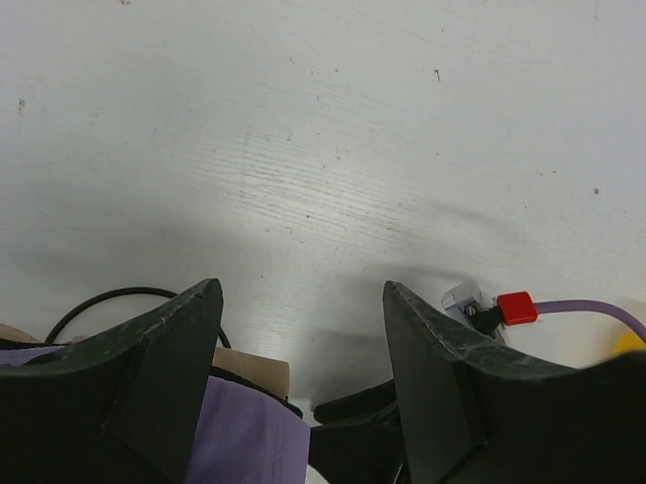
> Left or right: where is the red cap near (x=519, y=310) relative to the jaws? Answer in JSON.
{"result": "right"}
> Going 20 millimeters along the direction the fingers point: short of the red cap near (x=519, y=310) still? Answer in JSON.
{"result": true}
